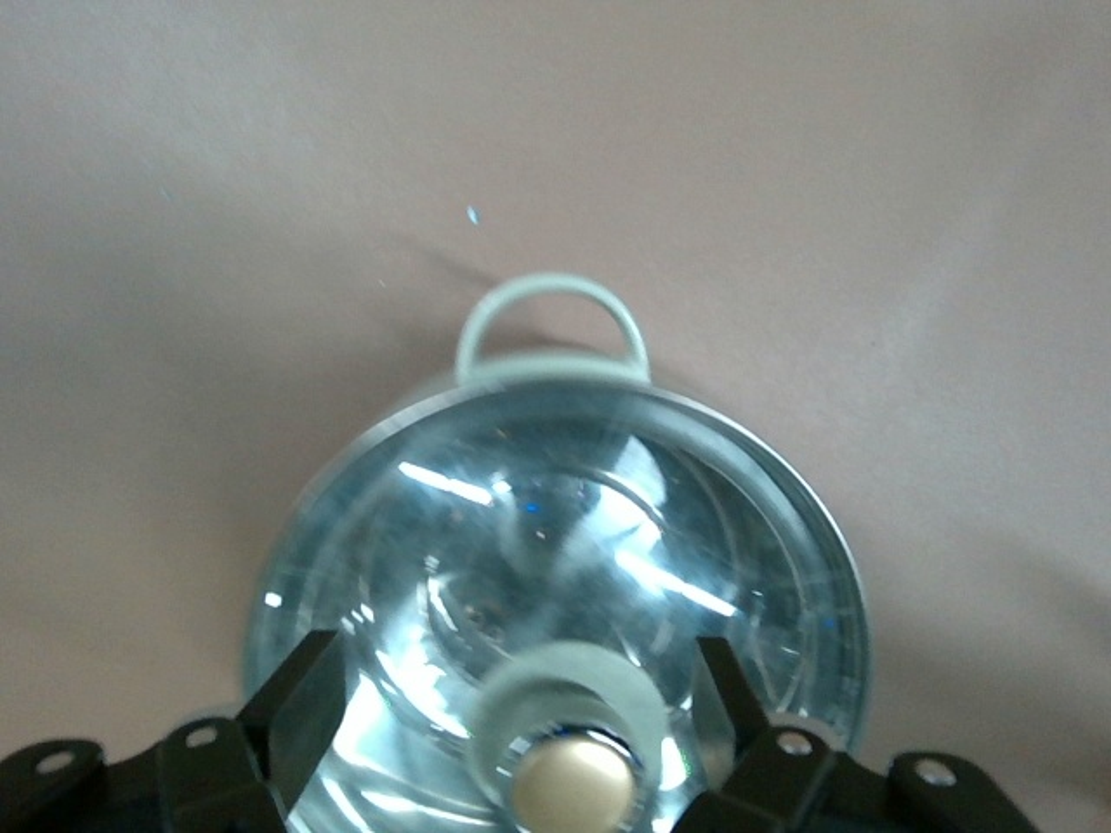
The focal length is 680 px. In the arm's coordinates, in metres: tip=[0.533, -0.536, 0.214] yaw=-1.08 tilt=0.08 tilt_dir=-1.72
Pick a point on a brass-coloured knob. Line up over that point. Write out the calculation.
Brass-coloured knob: at (568, 780)
Going straight down, the gripper lands at: (517, 491)
Offset right in the image: about 0.013 m
Offset up in the image: about -0.047 m
Image right, in the arm's axes = (cos(yaw), sin(yaw)) = (cos(-1.08), sin(-1.08)) = (0.471, -0.882)
Image up, in the arm's axes = (-sin(yaw), cos(yaw)) = (0.882, 0.471)
Move = offset right * image right + offset up * image up = 0.013 * (0.471, -0.882) + (-0.047) * (0.882, 0.471) = (-0.035, -0.034) m
New position = tip + move = (0.533, -0.536) + (-0.035, -0.034) = (0.498, -0.570) m
Length of the move = sqrt((-0.035)^2 + (-0.034)^2) = 0.049 m
Lined up before moving (within 0.02 m)? 0.049 >= 0.02, so no
